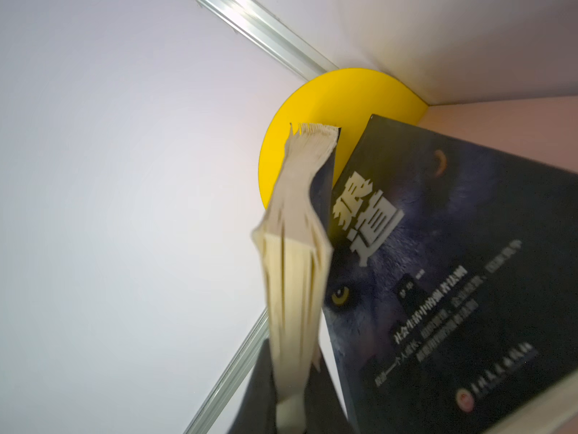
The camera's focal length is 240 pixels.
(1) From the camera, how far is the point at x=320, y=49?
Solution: 28.7 centimetres
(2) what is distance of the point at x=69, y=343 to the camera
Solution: 43.1 centimetres
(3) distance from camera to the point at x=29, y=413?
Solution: 47.6 centimetres
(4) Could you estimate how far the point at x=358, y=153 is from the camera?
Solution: 25.2 centimetres
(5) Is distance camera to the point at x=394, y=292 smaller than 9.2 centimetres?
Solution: no
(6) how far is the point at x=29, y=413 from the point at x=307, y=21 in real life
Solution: 78.3 centimetres
